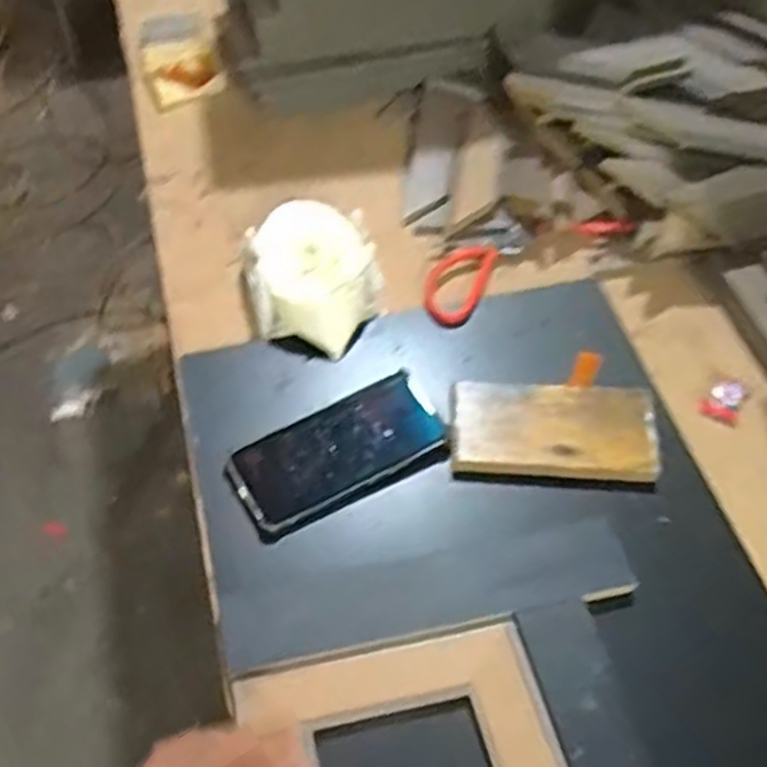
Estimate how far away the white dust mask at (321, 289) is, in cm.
70.4
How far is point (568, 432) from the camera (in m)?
0.618
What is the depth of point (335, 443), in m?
0.624
